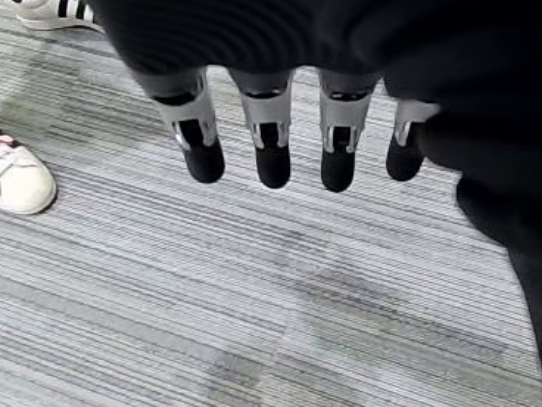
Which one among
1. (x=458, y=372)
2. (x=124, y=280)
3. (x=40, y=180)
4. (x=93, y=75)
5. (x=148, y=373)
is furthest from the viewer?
(x=93, y=75)

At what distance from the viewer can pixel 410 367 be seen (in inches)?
20.48

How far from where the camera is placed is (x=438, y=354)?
52.1cm

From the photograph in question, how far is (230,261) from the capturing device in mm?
616

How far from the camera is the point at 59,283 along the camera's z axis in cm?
64.0

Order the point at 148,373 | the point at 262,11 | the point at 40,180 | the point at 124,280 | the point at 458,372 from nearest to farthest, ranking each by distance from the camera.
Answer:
the point at 262,11 < the point at 458,372 < the point at 148,373 < the point at 124,280 < the point at 40,180

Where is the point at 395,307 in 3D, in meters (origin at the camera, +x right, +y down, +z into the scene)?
(0.156, 0.131, 0.554)

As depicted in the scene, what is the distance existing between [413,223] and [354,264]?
0.10 meters

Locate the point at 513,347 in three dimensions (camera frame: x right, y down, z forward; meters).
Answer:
(0.291, 0.173, 0.511)

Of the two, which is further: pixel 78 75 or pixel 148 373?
pixel 78 75

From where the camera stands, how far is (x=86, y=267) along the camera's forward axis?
64.4 centimetres

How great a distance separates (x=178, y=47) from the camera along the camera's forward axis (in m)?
0.09

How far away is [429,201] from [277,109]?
1.548 feet

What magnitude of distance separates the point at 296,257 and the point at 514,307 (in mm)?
284

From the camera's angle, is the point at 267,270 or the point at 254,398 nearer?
the point at 254,398

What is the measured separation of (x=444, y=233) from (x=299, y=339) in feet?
0.77

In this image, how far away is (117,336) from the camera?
59.6cm

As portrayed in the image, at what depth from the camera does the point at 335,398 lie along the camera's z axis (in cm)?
52.0

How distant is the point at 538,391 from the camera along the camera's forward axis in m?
0.49

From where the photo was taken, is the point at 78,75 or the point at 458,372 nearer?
the point at 458,372

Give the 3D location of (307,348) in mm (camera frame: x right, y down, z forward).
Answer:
(44, 179, 550)

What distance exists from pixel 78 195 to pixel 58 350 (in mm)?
216

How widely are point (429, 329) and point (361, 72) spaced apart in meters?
0.51
